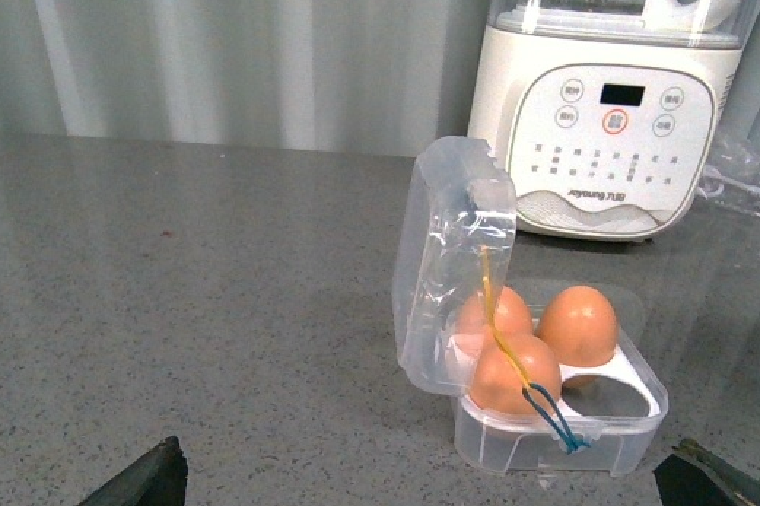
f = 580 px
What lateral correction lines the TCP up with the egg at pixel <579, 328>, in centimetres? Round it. Probably 10 cm to the right.
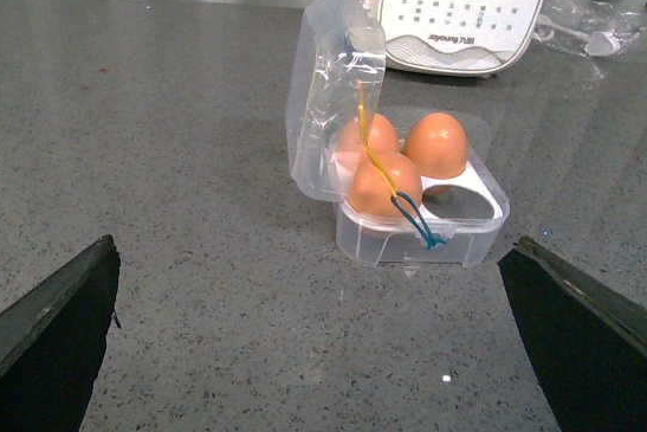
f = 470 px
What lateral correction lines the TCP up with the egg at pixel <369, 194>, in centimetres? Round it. Probably 5 cm to the right.
